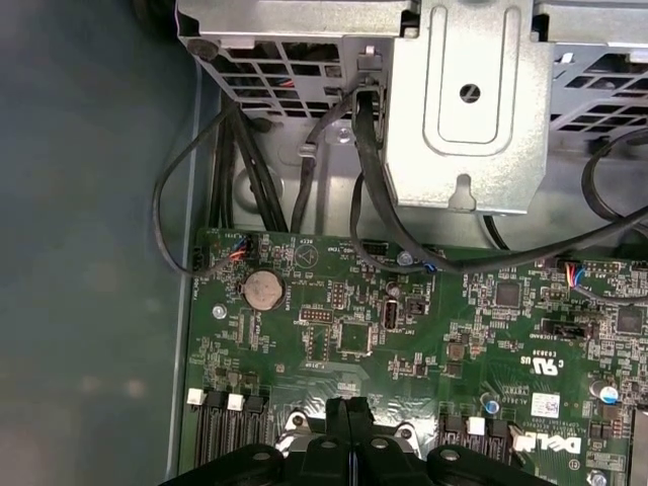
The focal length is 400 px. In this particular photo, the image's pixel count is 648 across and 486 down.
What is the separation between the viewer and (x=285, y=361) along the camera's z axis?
21.0cm

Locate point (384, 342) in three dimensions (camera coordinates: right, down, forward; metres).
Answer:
(0.032, 0.049, 0.205)

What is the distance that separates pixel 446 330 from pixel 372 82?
0.404 feet

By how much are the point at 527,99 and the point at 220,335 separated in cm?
17.5

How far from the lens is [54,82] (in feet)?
0.381

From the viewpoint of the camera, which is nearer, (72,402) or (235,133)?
(72,402)

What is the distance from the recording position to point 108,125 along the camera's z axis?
0.142m

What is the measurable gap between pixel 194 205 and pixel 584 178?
7.58 inches

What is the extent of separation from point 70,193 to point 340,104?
115 mm

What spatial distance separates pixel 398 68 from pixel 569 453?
0.198m

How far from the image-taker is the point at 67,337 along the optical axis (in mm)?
129

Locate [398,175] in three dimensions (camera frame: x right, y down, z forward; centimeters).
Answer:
(2.4, -2.2, 12.5)

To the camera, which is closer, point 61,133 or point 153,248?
point 61,133

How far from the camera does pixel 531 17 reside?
4.75 inches

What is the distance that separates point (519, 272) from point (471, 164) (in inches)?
3.97

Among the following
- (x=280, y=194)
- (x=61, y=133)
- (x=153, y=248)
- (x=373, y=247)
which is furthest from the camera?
(x=280, y=194)

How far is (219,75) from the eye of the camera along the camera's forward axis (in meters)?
0.168

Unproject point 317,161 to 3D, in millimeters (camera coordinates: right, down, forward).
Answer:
(-2, -47, 223)

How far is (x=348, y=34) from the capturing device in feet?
0.422

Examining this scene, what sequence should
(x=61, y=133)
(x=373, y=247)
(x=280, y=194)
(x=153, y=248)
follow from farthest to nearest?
(x=280, y=194)
(x=373, y=247)
(x=153, y=248)
(x=61, y=133)

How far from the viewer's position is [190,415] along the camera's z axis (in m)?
0.210

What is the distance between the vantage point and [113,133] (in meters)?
0.145

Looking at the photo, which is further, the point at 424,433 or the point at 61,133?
the point at 424,433
